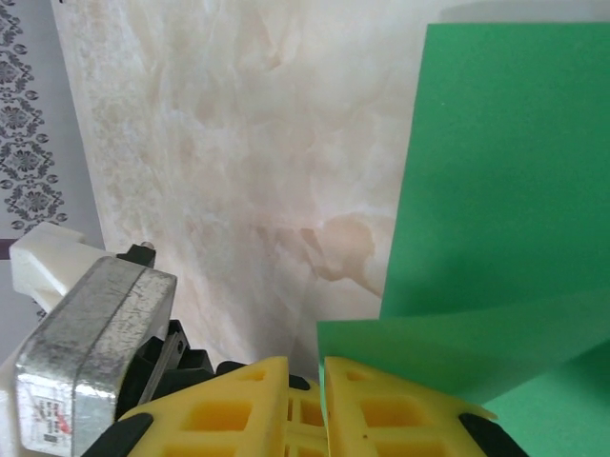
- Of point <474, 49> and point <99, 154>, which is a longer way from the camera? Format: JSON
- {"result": "point <99, 154>"}
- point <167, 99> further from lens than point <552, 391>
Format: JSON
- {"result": true}
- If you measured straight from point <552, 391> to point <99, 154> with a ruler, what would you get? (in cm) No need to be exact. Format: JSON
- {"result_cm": 47}
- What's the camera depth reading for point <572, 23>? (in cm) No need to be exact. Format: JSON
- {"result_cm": 7}
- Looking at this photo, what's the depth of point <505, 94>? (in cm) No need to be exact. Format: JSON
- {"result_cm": 8}
